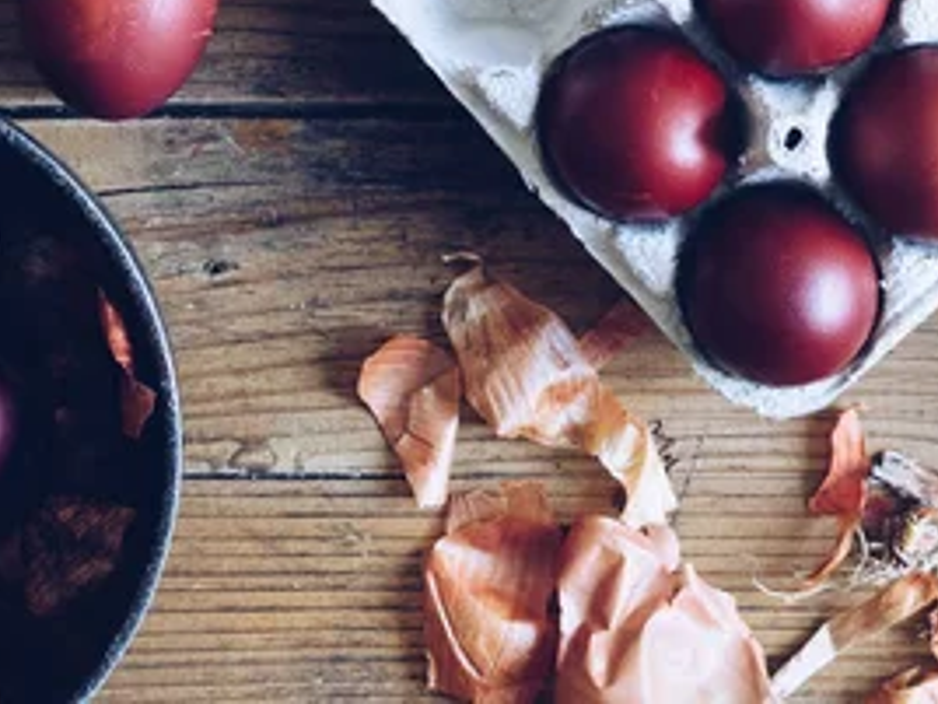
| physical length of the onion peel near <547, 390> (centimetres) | 7.3 |
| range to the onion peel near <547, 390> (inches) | 27.9 |
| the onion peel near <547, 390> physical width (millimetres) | 26 |
